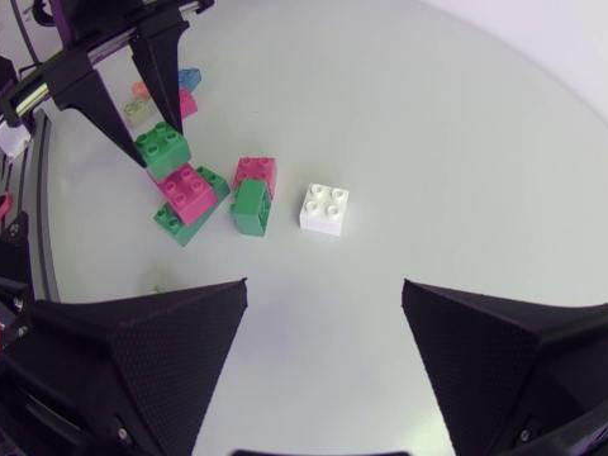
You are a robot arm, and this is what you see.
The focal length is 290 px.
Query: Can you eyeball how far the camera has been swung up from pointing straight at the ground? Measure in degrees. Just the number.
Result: 29
